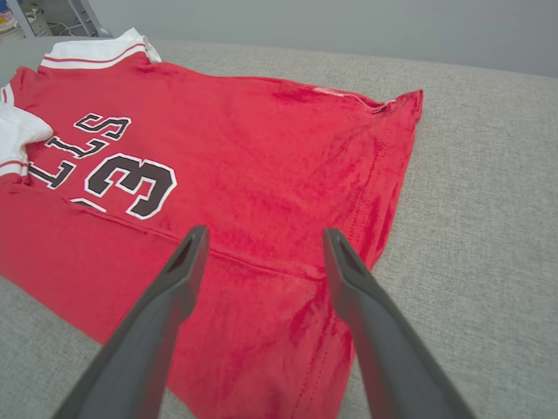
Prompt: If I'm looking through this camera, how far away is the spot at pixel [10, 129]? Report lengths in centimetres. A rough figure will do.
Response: 25 cm

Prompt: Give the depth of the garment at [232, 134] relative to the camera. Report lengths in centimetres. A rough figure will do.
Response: 23 cm

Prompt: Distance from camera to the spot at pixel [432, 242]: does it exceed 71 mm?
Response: yes

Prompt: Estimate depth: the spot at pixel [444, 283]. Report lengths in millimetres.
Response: 164 mm

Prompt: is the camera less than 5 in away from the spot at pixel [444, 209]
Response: no

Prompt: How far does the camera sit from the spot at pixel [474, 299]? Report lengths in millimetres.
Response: 159 mm

